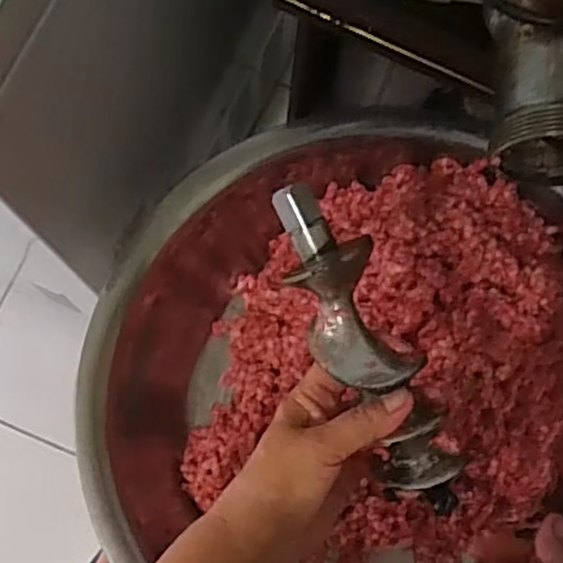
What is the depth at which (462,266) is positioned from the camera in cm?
66.2

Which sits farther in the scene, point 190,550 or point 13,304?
point 13,304

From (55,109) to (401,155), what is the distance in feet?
1.583

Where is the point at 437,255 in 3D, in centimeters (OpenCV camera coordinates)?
(15.2, -2.4, 66.7)

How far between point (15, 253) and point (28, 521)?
465 millimetres

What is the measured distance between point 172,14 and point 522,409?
706mm

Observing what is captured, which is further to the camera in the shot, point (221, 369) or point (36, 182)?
point (36, 182)

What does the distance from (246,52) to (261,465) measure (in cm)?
87.0

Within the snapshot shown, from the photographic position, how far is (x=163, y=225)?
2.306 ft

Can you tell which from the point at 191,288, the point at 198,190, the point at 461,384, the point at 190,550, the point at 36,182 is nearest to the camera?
the point at 190,550

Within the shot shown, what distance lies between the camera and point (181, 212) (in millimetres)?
706

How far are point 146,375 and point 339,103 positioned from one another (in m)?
0.400

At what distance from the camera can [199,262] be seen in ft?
2.623

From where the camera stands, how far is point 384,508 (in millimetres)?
712

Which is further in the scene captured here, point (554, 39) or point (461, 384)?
point (461, 384)

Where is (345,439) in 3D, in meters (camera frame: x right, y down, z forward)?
(0.034, 0.085, 0.360)

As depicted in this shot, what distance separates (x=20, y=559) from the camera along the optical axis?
1.169 meters

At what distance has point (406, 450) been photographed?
389 mm

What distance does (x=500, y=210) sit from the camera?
733 mm

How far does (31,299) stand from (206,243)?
547 millimetres

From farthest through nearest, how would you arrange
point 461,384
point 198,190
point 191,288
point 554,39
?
point 191,288 > point 198,190 > point 461,384 > point 554,39

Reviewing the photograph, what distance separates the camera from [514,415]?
71.0cm

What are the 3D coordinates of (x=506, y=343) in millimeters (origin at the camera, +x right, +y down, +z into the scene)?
(216, 60, 649)
